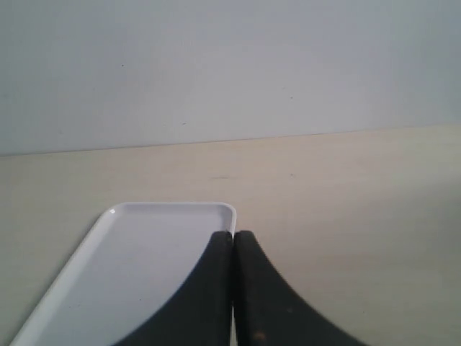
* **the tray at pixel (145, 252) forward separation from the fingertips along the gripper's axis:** 28 cm
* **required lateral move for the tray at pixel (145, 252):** left
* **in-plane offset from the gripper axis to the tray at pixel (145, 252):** 10 cm left, 19 cm down
